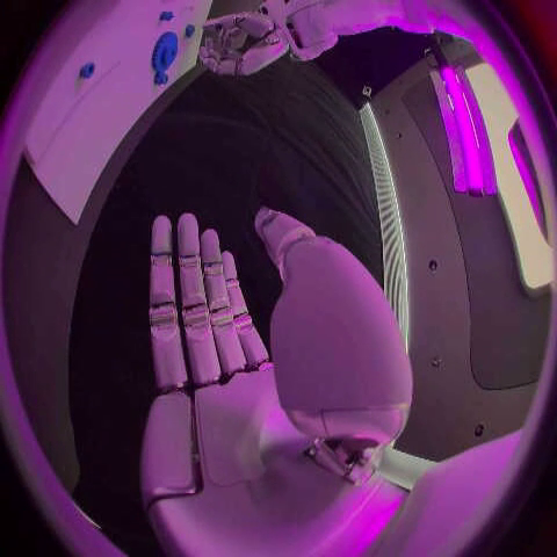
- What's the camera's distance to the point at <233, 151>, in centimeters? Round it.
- 70 centimeters
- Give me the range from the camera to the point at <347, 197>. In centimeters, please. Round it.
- 117 centimeters
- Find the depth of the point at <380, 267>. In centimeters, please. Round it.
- 133 centimeters
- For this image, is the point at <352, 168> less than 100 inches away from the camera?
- Yes
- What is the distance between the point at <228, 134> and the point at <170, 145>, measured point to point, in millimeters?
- 308 millimeters
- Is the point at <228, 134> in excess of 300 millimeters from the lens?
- Yes
